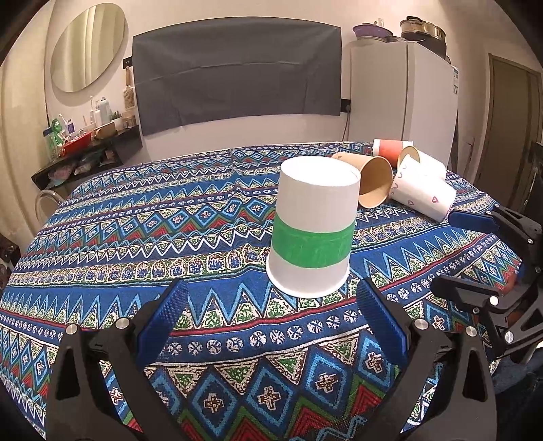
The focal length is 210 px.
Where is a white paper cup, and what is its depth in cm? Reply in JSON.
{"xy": [317, 192], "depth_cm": 11.3}
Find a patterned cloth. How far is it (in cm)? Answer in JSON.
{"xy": [253, 362], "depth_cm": 11.2}
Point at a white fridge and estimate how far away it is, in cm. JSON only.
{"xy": [404, 89], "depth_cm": 66.6}
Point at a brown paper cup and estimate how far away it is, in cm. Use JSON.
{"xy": [376, 170], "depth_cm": 25.8}
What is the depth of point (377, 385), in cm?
8.8
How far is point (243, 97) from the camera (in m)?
0.958
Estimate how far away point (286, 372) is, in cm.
10.5
